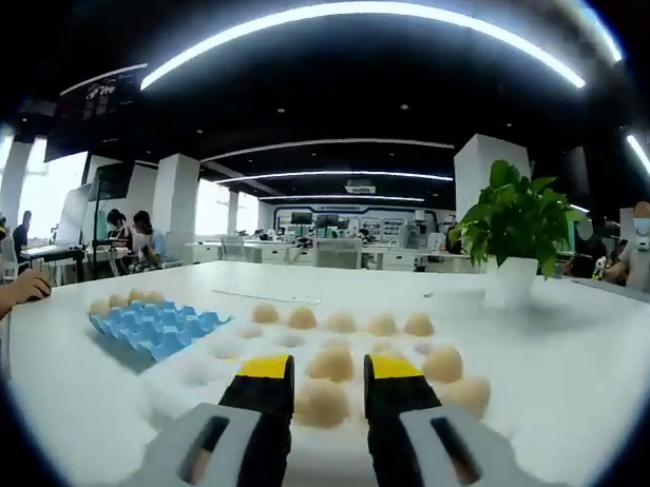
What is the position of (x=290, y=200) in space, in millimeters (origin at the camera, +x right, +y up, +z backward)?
(-857, 1071, -5456)

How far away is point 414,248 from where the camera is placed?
3.368 metres

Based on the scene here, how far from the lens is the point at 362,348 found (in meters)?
0.218

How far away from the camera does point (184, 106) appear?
224.3 centimetres

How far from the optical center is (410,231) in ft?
11.068

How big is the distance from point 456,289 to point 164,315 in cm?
75.9

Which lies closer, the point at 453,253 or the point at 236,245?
the point at 453,253

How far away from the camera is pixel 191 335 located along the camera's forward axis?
0.217 m

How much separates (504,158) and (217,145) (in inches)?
195.58

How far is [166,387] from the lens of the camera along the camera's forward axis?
0.118 meters

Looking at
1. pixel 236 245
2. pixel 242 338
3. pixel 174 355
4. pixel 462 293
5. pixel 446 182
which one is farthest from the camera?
pixel 446 182

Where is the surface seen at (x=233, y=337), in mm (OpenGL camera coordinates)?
(-107, -108, -226)

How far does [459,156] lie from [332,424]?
13.852 feet

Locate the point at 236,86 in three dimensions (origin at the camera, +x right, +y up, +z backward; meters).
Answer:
(-1.105, 1.972, -2.112)

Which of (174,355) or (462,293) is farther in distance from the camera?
(462,293)

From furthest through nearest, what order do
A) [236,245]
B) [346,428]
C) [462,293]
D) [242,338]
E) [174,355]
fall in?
[236,245] > [462,293] > [242,338] > [174,355] > [346,428]

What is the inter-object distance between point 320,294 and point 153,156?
200.10 inches

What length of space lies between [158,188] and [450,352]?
17.135 ft

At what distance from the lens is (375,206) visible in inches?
199.89

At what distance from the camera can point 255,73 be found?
75.31 inches

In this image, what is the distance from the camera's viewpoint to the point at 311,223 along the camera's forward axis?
533.5cm

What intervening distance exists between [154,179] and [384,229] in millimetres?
5623
